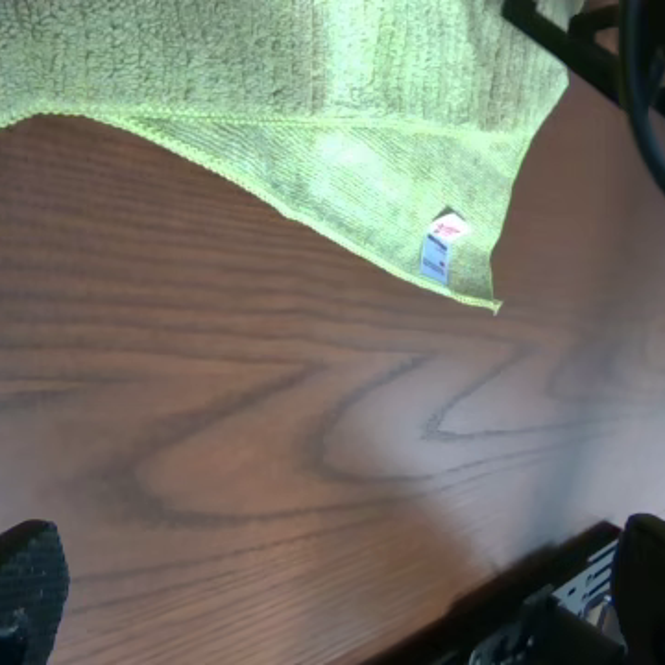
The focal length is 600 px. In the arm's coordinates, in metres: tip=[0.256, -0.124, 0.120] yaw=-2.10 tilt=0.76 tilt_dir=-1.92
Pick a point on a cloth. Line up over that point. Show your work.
Cloth: at (362, 104)
Going straight down, the gripper lands at: (34, 337)
Gap right in the picture ≈ 0.135 m
Gap up in the picture ≈ 0.071 m
Picture right, in the arm's axes = (cos(yaw), sin(yaw)) = (cos(-2.10), sin(-2.10)) = (-0.505, -0.863)
Picture up, in the arm's axes = (-sin(yaw), cos(yaw)) = (0.863, -0.505)
Move = gap right × picture right + gap up × picture up = 0.135 × (-0.505, -0.863) + 0.071 × (0.863, -0.505) = (-0.007, -0.152) m
New position = tip + move = (0.256, -0.124) + (-0.007, -0.152) = (0.249, -0.276) m
Length of the move = √((-0.007)² + (-0.152)²) = 0.152 m
Already lined up (within 0.02 m)? 0.152 ≥ 0.02, so no
